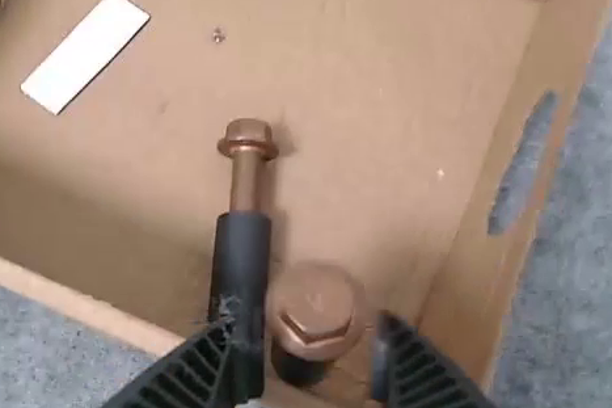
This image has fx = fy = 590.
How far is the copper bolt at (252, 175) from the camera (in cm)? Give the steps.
True span ~ 3.1 cm
Endpoints: (241, 118), (259, 208)
Span in pixels = sqrt((259 - 241)**2 + (208 - 118)**2) = 92 px
Depth = focal length * true span / span in pixels = 590 * 3.1 / 92 = 19.9 cm
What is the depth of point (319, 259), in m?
0.20
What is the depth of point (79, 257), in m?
0.20
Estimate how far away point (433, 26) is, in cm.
23.1
